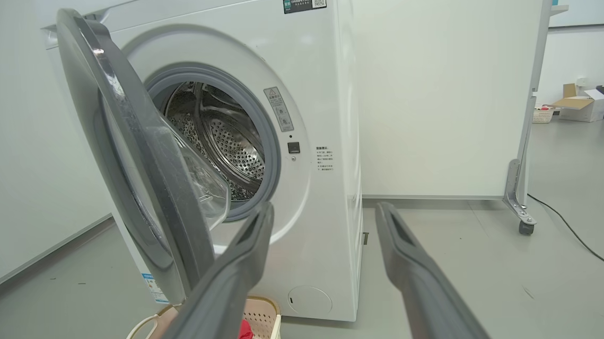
Question: Judging by the image, how wide do you think the round cover is?
Answer: Somewhere near 3.8 in.

Question: Nearer to camera: the castor leg, or the grey rubber seal?
Answer: The grey rubber seal is closer to the camera.

